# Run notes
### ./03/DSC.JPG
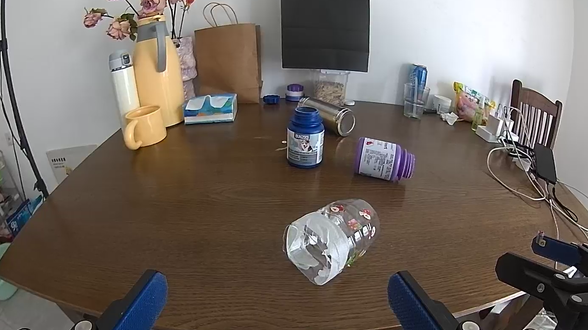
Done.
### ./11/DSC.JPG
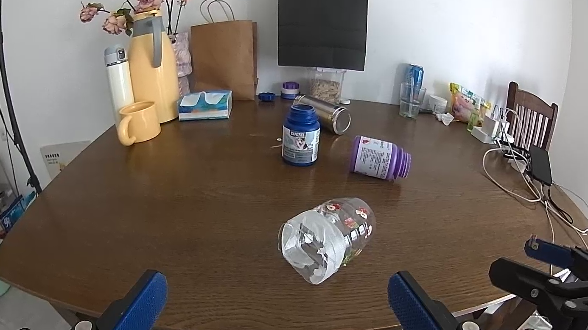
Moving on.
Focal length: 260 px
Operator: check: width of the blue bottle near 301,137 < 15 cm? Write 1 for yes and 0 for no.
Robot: 1
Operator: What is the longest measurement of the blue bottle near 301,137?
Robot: Taking its longest dimension, the blue bottle near 301,137 measures about 10.5 cm.
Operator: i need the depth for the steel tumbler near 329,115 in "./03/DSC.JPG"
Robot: The z-distance from the camera to the steel tumbler near 329,115 in "./03/DSC.JPG" is 55.7 cm.
